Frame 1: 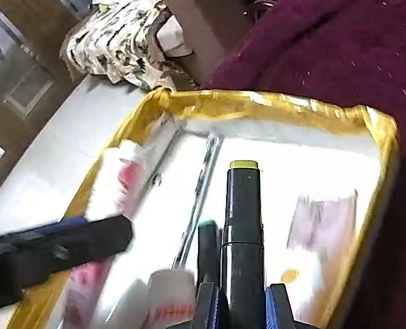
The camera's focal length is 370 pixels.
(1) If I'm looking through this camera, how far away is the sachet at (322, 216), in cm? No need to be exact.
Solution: Maybe 20 cm.
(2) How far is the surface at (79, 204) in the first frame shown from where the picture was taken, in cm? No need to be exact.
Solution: 25 cm from the camera.
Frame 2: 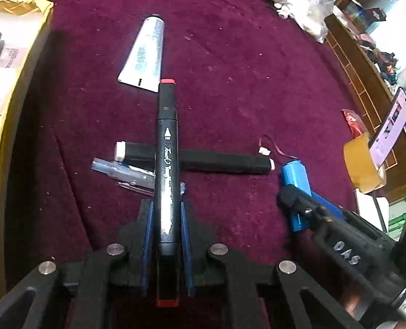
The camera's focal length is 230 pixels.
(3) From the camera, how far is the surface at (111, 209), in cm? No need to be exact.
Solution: Close to 14 cm.
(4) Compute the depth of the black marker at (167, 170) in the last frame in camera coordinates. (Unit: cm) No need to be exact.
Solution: The depth is 12 cm.
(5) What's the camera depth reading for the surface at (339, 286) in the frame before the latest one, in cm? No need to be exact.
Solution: I'd estimate 14 cm.
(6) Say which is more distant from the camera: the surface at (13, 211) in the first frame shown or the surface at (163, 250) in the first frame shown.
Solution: The surface at (13, 211) in the first frame shown.
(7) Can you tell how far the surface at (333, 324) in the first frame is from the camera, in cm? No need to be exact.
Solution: Looks like 14 cm.
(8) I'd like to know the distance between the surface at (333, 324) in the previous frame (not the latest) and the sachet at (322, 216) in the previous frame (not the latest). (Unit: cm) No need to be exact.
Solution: Best guess: 7 cm.
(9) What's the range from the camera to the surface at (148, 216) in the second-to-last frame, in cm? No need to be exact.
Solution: Roughly 27 cm from the viewpoint.
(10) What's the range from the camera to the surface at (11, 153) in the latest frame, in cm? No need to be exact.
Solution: 10 cm or so.
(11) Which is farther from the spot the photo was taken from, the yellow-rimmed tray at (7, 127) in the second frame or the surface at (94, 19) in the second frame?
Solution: The surface at (94, 19) in the second frame is the more distant one.
